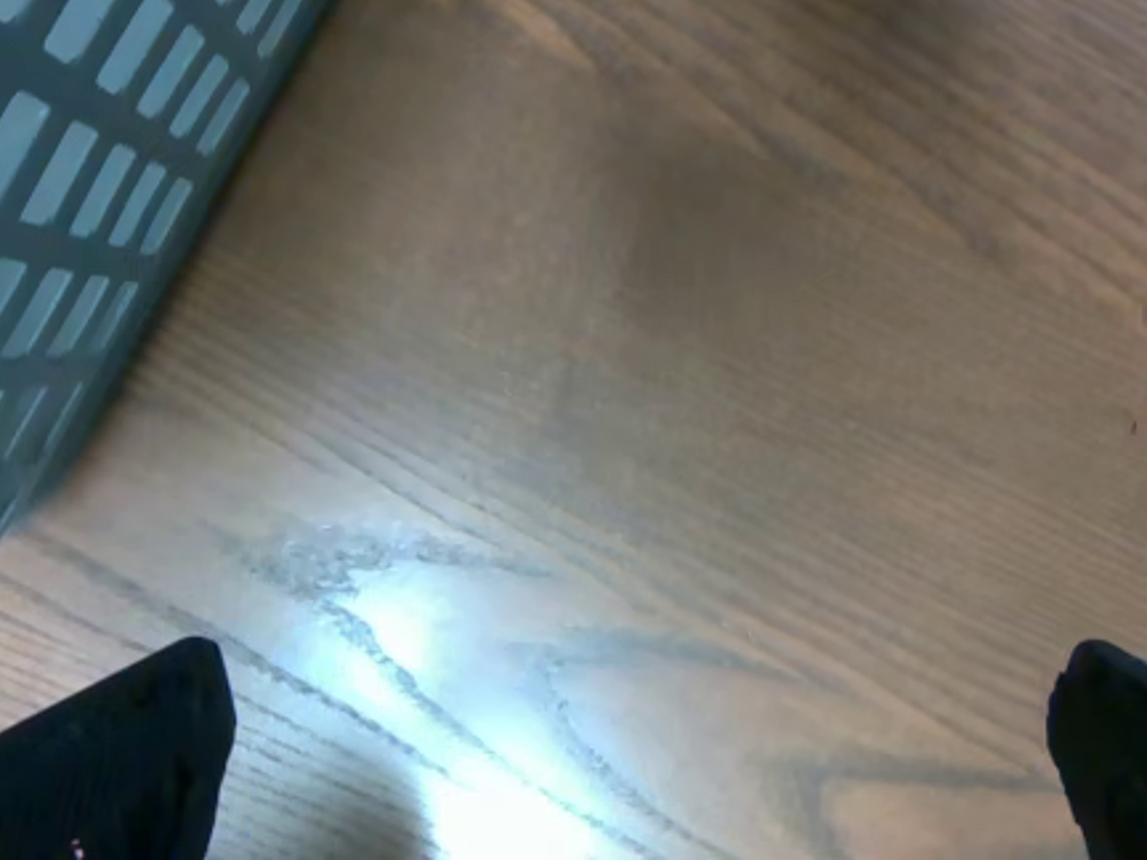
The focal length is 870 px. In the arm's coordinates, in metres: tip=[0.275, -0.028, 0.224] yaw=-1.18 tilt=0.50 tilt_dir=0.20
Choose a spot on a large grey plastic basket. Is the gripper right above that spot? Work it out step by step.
Large grey plastic basket: at (38, 49)
Going straight down, the gripper lands at: (572, 492)
Gap right in the image: about -0.115 m
Gap up in the image: about 0.105 m
Image right, in the arm's axes = (cos(yaw), sin(yaw)) = (cos(-1.18), sin(-1.18)) = (0.381, -0.925)
Image up, in the arm's axes = (-sin(yaw), cos(yaw)) = (0.925, 0.381)
Move = gap right * image right + gap up * image up = -0.115 * (0.381, -0.925) + 0.105 * (0.925, 0.381) = (0.053, 0.146) m
New position = tip + move = (0.275, -0.028) + (0.053, 0.146) = (0.328, 0.118) m
Distance to move = sqrt(0.053^2 + 0.146^2) = 0.155 m
Lined up (within 0.02 m)? 0.155 >= 0.02, so no
